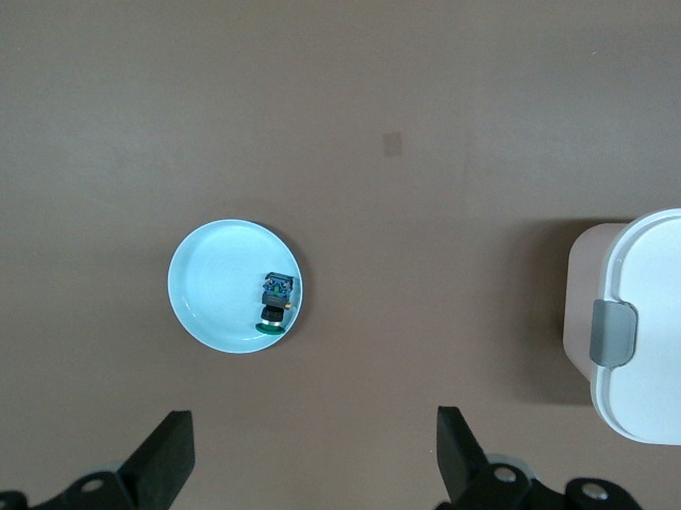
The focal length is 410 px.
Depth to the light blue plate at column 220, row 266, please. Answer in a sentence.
I'd estimate 56.8 cm.
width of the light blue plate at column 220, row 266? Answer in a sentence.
My estimate is 18.2 cm.
